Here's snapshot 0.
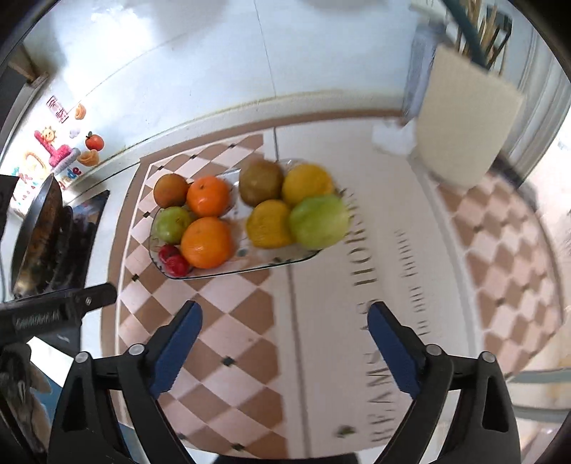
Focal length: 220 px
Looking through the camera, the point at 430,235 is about 26 centimeters away.
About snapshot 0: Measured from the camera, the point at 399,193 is 29 centimeters away.
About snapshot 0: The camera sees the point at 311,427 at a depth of 18 centimeters.
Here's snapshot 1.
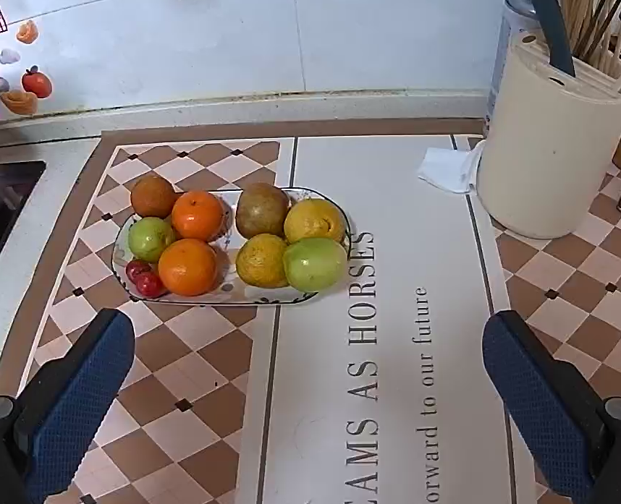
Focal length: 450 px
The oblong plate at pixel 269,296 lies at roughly 46 centimeters from the camera.
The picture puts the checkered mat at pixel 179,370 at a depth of 44 centimeters.
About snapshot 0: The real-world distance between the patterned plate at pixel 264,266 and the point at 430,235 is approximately 23 centimeters.
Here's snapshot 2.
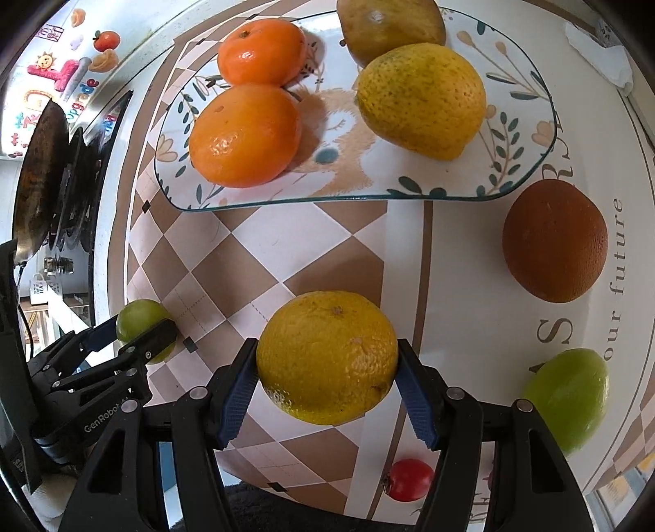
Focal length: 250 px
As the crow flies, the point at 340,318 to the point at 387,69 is 9 centimeters.
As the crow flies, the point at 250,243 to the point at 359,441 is 15 centimeters.
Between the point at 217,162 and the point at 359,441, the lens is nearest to the point at 217,162.
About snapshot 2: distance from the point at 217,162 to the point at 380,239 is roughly 9 centimeters
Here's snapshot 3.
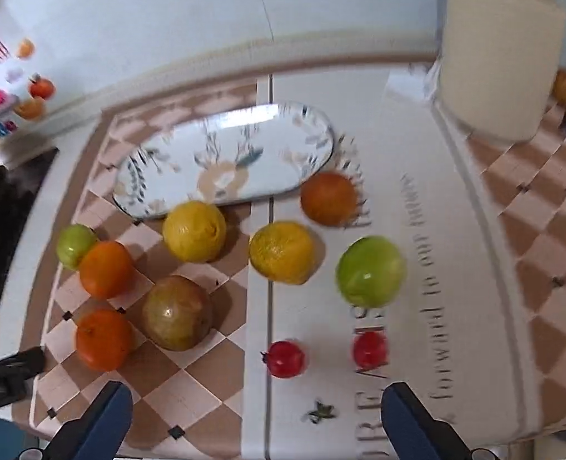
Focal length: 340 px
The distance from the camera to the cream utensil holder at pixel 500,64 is 30 centimeters.
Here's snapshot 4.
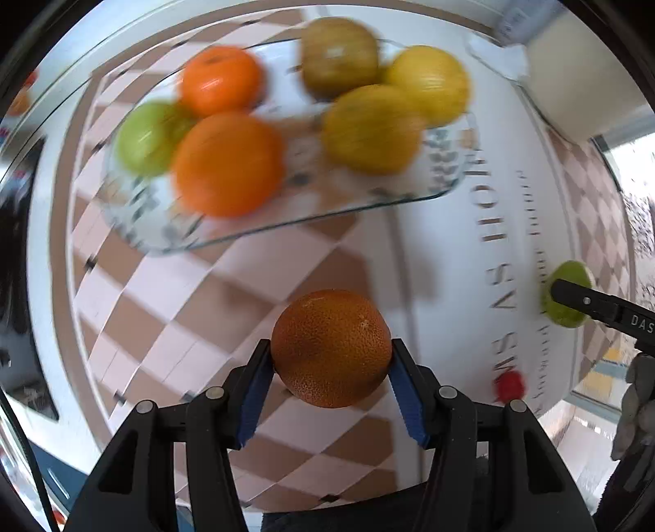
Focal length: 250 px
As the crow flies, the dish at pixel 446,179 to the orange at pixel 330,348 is 16 centimeters.
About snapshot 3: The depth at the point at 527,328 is 26 centimeters.
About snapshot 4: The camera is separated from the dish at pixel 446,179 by 17 centimeters.
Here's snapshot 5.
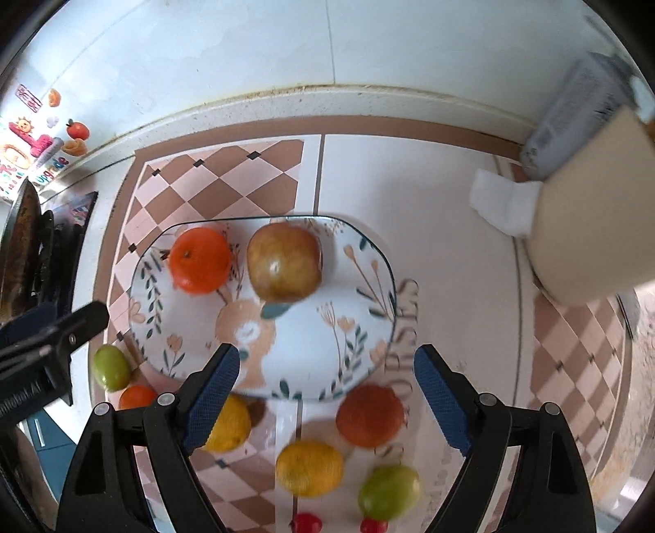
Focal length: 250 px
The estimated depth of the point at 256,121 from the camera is 28 centimeters.
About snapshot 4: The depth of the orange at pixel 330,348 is 10 centimeters.
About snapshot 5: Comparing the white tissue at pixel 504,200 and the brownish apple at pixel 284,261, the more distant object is the white tissue.
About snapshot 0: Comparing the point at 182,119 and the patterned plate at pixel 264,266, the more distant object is the point at 182,119.
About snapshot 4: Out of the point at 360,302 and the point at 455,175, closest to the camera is the point at 360,302.
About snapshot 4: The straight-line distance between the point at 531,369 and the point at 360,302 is 22 centimeters.
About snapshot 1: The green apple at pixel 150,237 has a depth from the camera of 47 centimeters.
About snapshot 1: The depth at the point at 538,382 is 9 centimeters.
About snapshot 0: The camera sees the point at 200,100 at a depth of 35 centimeters.
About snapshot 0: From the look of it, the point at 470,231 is 25 centimeters from the camera.
